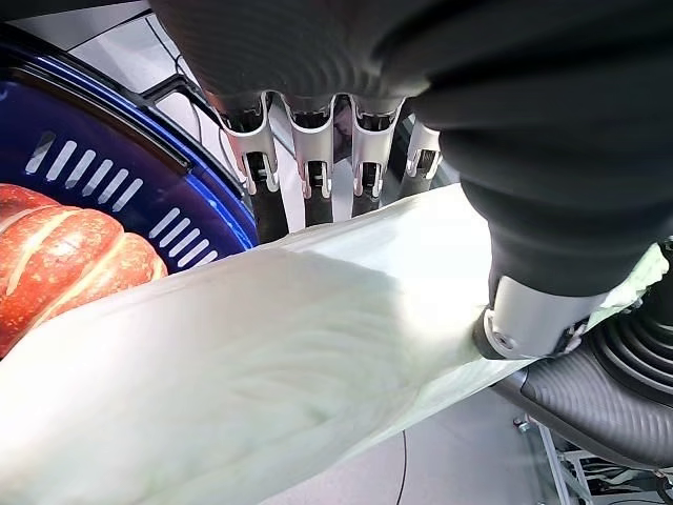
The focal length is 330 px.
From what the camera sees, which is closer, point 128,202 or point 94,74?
point 94,74

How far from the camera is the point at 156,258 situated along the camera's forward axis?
0.32 metres

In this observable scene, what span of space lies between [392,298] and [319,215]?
7.1cm

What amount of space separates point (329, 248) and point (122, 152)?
31.6 centimetres

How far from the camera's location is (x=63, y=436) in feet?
0.30

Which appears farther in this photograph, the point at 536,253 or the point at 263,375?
the point at 263,375

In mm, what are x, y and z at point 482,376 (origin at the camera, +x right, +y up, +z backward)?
(50, -37, -118)

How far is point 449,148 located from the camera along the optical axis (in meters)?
0.06

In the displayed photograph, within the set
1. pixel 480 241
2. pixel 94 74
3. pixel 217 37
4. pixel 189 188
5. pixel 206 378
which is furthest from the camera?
pixel 189 188

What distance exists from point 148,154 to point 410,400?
348mm

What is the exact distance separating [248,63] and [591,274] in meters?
0.08

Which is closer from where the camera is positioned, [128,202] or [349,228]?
[349,228]

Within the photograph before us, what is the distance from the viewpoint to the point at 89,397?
0.310 feet

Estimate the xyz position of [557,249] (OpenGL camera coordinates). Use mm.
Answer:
(40, 4, -62)

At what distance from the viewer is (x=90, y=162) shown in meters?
0.32

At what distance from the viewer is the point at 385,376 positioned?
0.348 ft

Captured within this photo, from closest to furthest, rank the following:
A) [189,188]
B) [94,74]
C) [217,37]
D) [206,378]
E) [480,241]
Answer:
[217,37] → [206,378] → [480,241] → [94,74] → [189,188]

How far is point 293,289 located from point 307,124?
0.06 metres

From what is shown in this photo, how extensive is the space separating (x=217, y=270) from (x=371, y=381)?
0.214ft

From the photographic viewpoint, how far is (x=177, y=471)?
93 mm

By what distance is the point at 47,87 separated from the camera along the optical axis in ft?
0.85

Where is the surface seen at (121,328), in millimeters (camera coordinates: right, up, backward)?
(-69, -18, -104)

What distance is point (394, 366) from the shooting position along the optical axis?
4.20 inches
